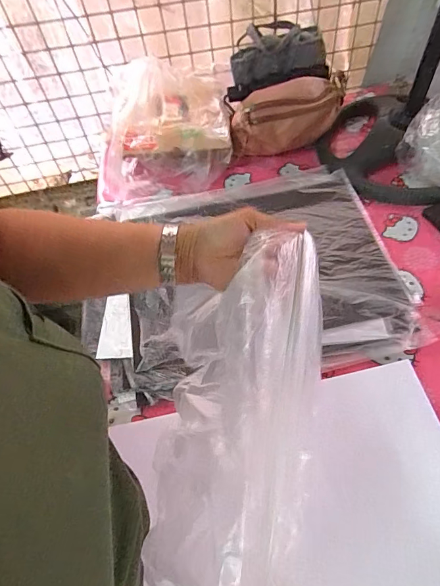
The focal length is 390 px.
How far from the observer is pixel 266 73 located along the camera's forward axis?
1.025 metres

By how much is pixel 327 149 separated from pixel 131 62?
515mm

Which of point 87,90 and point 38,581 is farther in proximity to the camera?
point 87,90

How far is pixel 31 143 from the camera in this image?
114.8cm

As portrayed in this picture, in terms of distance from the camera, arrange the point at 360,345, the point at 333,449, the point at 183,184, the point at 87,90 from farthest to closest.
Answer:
the point at 87,90
the point at 183,184
the point at 360,345
the point at 333,449

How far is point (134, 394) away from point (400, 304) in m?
0.479

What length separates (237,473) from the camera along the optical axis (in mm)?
287

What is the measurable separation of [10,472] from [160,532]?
0.609ft

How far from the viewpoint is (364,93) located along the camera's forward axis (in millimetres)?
1098

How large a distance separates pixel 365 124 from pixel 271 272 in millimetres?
874

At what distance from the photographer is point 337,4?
39.06 inches

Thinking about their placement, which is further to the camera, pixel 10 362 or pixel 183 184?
pixel 183 184

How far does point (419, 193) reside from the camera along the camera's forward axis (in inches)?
32.92

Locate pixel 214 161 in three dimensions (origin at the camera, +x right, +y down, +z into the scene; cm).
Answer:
(-0.8, -30.0, 93.2)

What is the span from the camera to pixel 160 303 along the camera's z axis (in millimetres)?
726

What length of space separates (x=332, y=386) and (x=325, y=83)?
70.0 centimetres

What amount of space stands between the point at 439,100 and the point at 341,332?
507 millimetres

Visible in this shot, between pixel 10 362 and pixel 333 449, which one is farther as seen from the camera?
pixel 333 449

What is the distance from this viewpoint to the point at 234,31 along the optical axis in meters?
0.997

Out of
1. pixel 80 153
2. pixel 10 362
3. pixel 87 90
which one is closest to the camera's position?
pixel 10 362

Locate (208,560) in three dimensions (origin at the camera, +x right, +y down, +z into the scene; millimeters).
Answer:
(-8, 198, 276)

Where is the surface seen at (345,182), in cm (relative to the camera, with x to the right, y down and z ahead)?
(28.3, -24.2, 87.1)

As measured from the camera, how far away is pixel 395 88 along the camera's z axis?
42.01 inches
